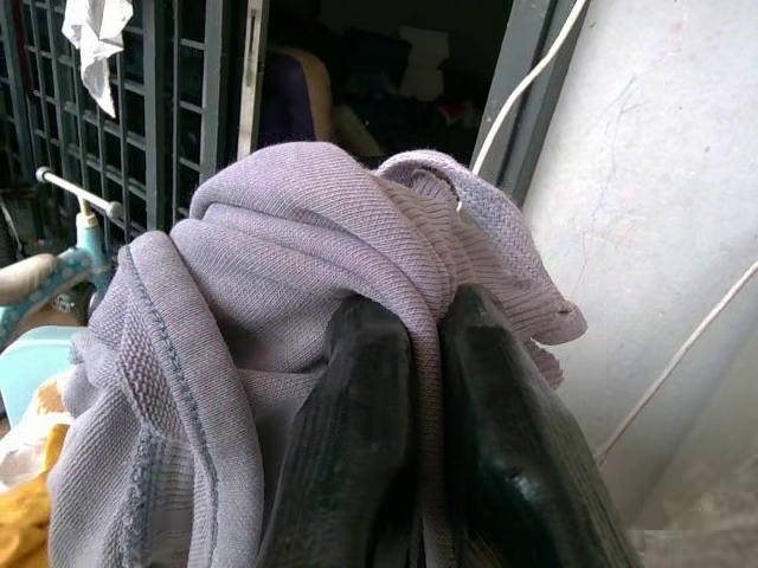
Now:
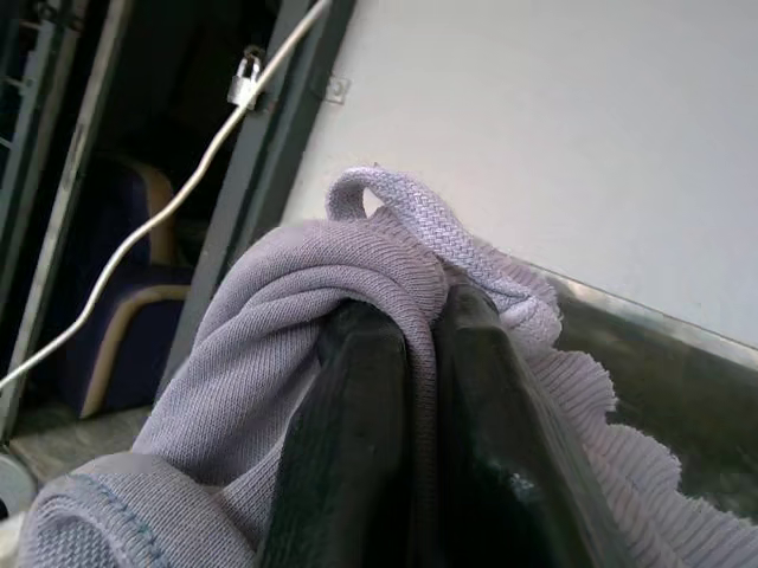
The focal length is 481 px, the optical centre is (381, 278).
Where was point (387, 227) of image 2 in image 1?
moved
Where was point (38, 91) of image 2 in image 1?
out of view
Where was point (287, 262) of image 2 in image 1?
moved
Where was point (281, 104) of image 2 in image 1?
out of view
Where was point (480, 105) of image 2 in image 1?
out of view
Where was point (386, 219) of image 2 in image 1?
moved
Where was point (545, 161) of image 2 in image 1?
out of view
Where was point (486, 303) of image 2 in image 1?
on the gripper
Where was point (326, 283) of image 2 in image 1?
moved
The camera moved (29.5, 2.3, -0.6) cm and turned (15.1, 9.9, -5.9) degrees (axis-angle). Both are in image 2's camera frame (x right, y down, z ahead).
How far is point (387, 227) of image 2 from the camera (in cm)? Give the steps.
Same point in image 1: it moved, so can't triangulate
Depth by eye ≈ 9.1 cm
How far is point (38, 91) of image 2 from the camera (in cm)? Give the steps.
Same point in image 1: out of view, so can't triangulate
Depth by eye ≈ 101.8 cm
